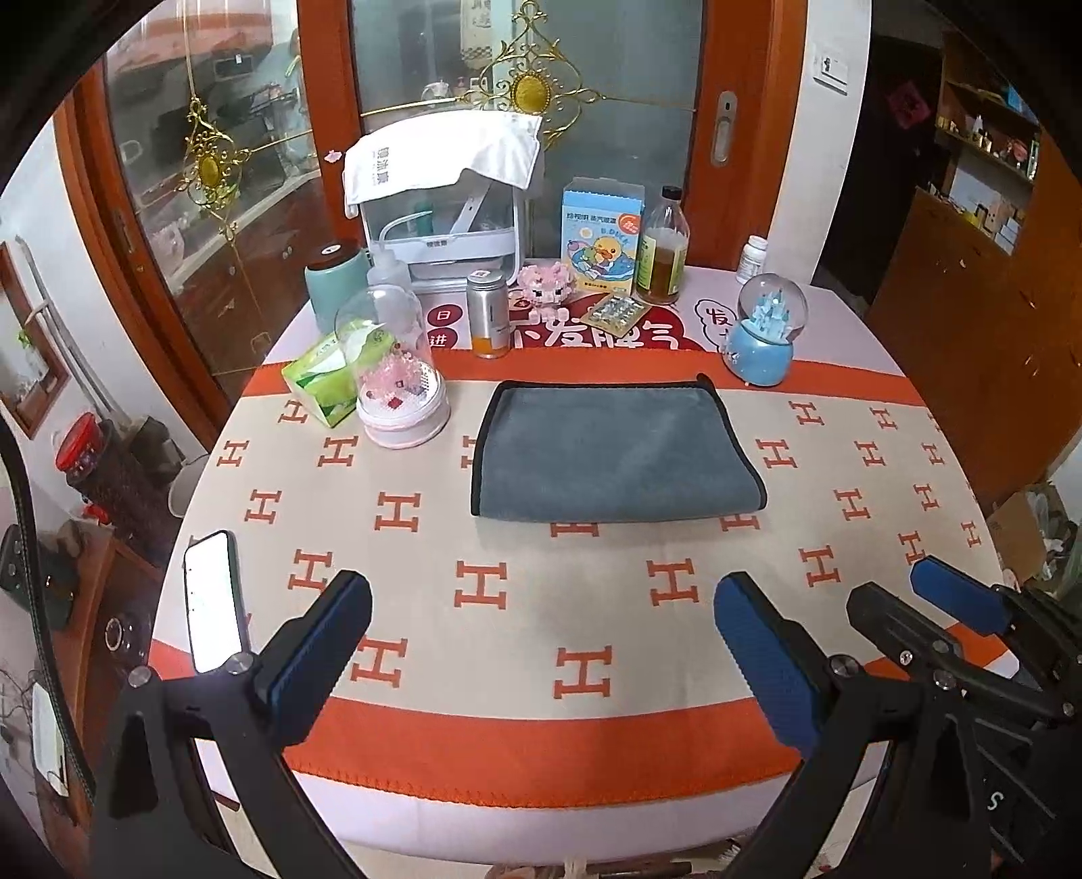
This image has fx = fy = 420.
Swinging the camera left or right would put the phone farther from the centre of view. Which is it? Format: JSON Answer: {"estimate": "right"}
To slip past the phone without contact, should the gripper travel along the left or right part of the frame? Format: JSON Answer: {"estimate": "right"}
